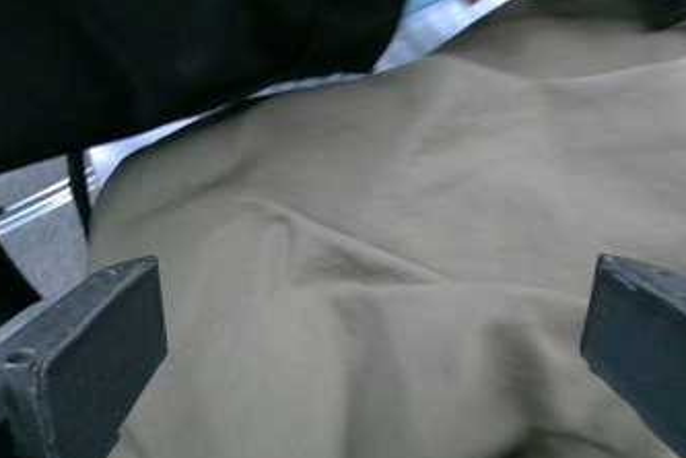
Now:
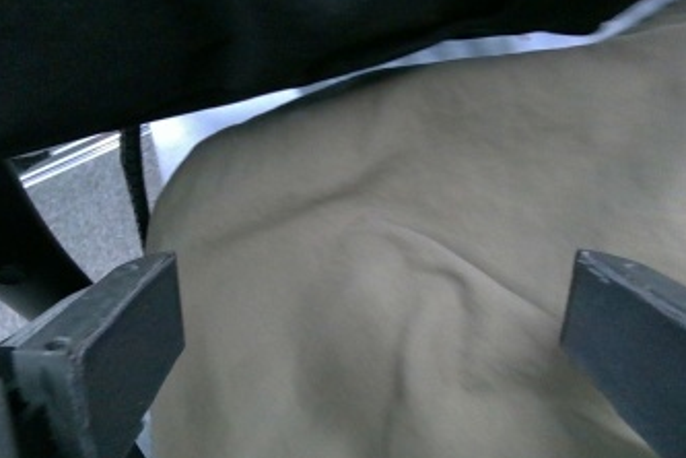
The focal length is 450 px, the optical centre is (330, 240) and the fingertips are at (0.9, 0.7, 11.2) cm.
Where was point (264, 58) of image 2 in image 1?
[157, 102]
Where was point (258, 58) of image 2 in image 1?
[153, 103]
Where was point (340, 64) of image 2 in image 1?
[209, 102]
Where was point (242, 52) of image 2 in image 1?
[141, 100]
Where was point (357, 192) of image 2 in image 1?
[232, 181]
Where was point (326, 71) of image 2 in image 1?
[200, 106]
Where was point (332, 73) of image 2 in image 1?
[206, 107]
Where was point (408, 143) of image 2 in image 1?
[262, 145]
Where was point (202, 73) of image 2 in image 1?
[117, 114]
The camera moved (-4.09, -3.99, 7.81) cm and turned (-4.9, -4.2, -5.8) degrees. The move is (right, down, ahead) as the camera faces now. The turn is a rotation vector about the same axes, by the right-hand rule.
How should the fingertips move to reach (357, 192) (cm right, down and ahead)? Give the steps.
Match in image 1: (232, 181)
Lens distortion: small
Without the rotation = (232, 181) rotated by (4.9, 4.2, 5.8) degrees = (273, 134)
Shift in x = 273 - 357 = -84 px
Pixels from centre = 273 - 330 = -57 px
Depth = (focal length * move right - pixels from centre * move ahead) / shift = (450 * (-4.09) - (-57) * 7.81) / (-84) = (-1840.5 - (-445.17)) / (-84) = -1395.33 / (-84) = 16.6 cm
Right of the camera = (x - centre x) * depth / focal length = (357 - 330) * 16.6 / 450 = 1.0 cm
Down from the camera = (y - centre y) * depth / focal length = (192 - 240) * 16.6 / 450 = -1.8 cm
Offset = (right, down, depth) - fingertips = (1.0, -1.8, 16.6) - (0.9, 0.7, 11.2) = (0.1, -2.5, 5.4) cm
Between the fingers? no
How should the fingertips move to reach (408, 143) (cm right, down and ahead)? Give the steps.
Match in image 1: (262, 145)
Lens distortion: small
Without the rotation = (262, 145) rotated by (4.9, 4.2, 5.8) degrees = (306, 100)
Shift in x = 306 - 408 = -102 px
Pixels from centre = 306 - 330 = -24 px
Depth = (focal length * move right - pixels from centre * move ahead) / shift = (450 * (-4.09) - (-24) * 7.81) / (-102) = (-1840.5 - (-187.44)) / (-102) = -1653.06 / (-102) = 16.2 cm
Right of the camera = (x - centre x) * depth / focal length = (408 - 330) * 16.2 / 450 = 2.8 cm
Down from the camera = (y - centre y) * depth / focal length = (143 - 240) * 16.2 / 450 = -3.5 cm
Offset = (right, down, depth) - fingertips = (2.8, -3.5, 16.2) - (0.9, 0.7, 11.2) = (1.9, -4.2, 5.0) cm
Between the fingers? no
